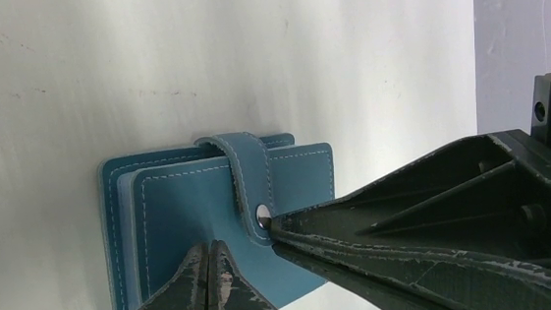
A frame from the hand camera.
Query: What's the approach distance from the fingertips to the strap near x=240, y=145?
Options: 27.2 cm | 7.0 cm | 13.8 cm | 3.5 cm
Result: 3.5 cm
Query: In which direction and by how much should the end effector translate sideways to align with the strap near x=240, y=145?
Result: 1.2 cm right.
